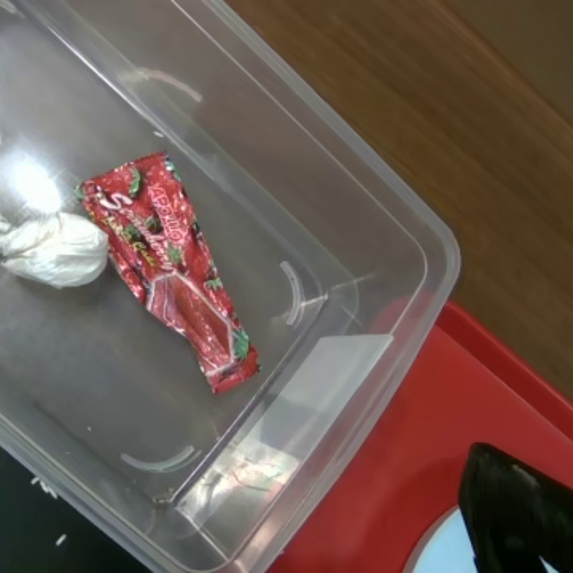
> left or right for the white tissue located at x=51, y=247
left
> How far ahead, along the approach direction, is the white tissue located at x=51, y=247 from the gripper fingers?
15.7 cm
